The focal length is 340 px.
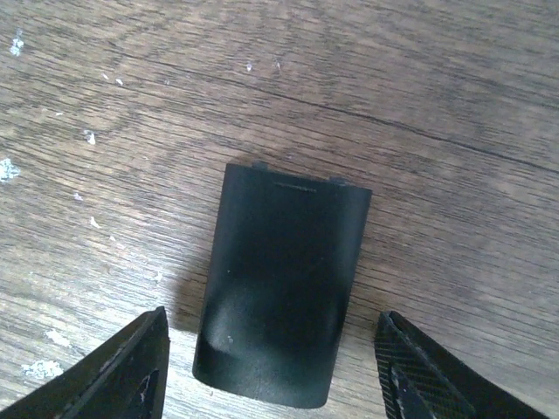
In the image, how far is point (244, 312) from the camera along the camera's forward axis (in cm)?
9.0

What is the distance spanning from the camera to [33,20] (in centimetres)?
9.4

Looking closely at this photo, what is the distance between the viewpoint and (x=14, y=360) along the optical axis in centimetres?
11.5

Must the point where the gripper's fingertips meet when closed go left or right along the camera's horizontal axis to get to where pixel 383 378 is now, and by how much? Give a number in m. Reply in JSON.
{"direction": "right", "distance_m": 0.027}

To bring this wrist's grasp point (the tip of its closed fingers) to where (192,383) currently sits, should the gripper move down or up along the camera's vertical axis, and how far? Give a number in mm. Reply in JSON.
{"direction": "down", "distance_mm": 21}

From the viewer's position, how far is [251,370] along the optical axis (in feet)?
0.304

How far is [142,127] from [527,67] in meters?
0.100

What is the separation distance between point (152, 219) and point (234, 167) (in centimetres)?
3.1

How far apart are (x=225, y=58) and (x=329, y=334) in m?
0.078

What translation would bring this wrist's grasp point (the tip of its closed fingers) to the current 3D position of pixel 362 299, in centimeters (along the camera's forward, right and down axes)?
(0.1, 2.2, -0.9)

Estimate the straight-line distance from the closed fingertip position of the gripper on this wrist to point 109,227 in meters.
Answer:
0.060

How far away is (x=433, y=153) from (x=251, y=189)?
0.157ft

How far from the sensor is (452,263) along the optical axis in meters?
0.091

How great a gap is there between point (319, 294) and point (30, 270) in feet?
0.302

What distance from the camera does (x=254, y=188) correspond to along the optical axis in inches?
3.42

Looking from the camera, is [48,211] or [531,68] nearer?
[531,68]

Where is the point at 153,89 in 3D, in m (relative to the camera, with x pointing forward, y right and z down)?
(0.093, -0.034, -0.033)

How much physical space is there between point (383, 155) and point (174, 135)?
0.187 feet

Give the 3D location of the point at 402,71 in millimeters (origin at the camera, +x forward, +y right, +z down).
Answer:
(85, 31, -35)

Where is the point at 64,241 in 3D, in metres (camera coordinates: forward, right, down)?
(0.105, -0.066, 0.010)

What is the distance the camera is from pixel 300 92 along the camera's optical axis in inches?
3.49

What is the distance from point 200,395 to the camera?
108mm

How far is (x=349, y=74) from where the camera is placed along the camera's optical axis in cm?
8.6
